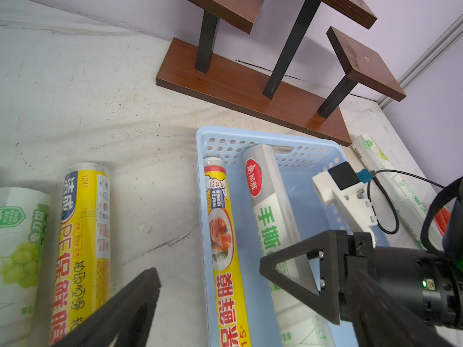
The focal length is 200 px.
Sweeping your eyes across from the left edge, would the yellow-labelled plastic wrap roll located at (83, 271) be seen after or before the midpoint?
before
Is the right half of the image free of the yellow-labelled plastic wrap roll located at (83, 271)?
yes
